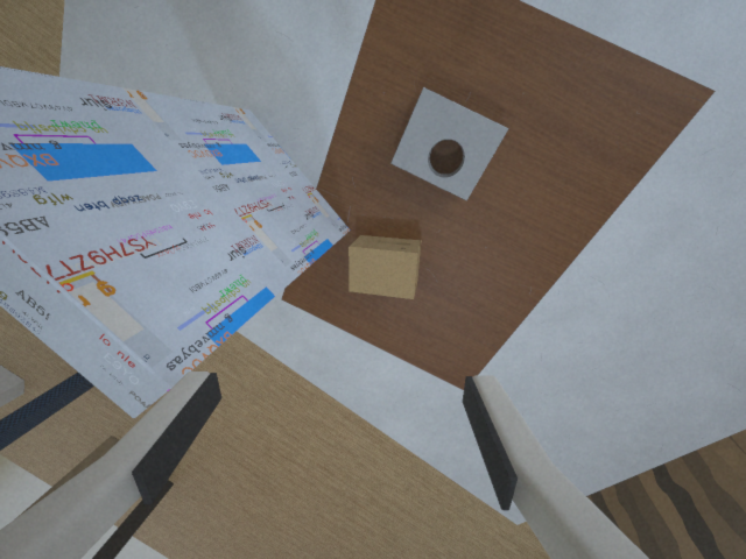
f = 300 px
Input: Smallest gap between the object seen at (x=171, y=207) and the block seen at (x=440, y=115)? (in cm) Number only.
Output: 8
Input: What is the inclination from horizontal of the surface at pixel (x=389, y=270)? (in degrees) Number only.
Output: 0
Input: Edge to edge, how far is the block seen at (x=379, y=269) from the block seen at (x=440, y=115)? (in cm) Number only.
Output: 6
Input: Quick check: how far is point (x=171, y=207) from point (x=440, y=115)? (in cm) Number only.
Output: 20
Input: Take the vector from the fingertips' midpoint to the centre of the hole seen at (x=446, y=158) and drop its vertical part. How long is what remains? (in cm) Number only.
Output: 6
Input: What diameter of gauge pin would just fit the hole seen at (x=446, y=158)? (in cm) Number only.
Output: 3
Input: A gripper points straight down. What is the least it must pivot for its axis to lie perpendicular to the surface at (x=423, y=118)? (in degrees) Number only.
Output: 0
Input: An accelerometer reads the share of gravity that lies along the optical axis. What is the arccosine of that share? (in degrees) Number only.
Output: 27
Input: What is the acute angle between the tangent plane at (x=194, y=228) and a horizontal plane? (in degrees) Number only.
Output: 90
